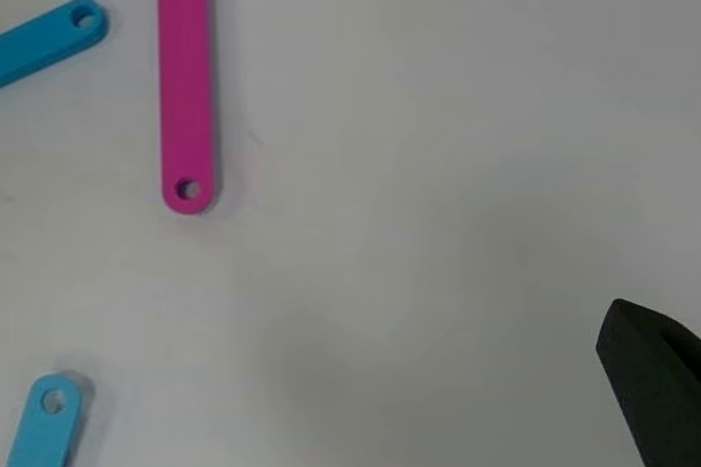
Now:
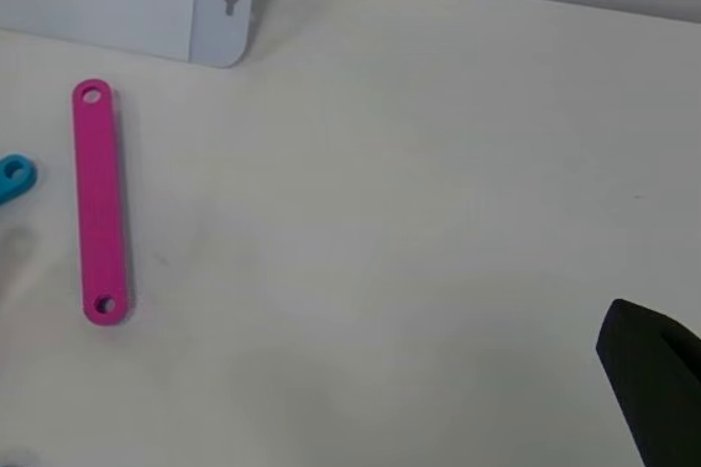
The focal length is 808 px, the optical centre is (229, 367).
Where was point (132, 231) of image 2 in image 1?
[221, 100]
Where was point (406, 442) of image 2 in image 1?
[535, 377]
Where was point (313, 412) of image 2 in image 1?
[426, 332]
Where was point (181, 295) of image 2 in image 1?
[276, 182]
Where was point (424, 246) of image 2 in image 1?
[576, 140]
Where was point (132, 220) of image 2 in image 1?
[222, 87]
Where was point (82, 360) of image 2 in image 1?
[156, 252]
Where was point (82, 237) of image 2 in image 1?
[162, 104]
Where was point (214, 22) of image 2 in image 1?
out of view
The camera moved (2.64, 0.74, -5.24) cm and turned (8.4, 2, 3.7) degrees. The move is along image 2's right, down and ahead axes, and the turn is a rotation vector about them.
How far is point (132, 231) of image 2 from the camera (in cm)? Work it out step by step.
Same point in image 1: (221, 100)
Lens distortion: small
With the camera's turn undone = (221, 100) rotated by (-8.4, -2, -3.7) degrees = (181, 228)
Disparity in x = 181 − 132 = 49 px
Pixels from centre = 181 − 229 = -48 px
Depth = (focal length × move right − pixels from centre × move ahead) ÷ disparity = (808 × 2.64 − (-48) × (-5.24)) ÷ 49 = (2133.12 − 251.52) ÷ 49 = 1881.6 ÷ 49 = 38.4 cm
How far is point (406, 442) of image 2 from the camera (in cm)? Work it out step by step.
Same point in image 1: (535, 377)
Lens distortion: small
With the camera's turn undone = (535, 377) rotated by (-8.4, -2, -3.7) degrees = (510, 477)
Disparity in x = 510 − 406 = 104 px
Pixels from centre = 510 − 229 = 281 px
Depth = (focal length × move right − pixels from centre × move ahead) ÷ disparity = (808 × 2.64 − 281 × (-5.24)) ÷ 104 = (2133.12 − (-1472.44)) ÷ 104 = 3605.56 ÷ 104 = 34.7 cm
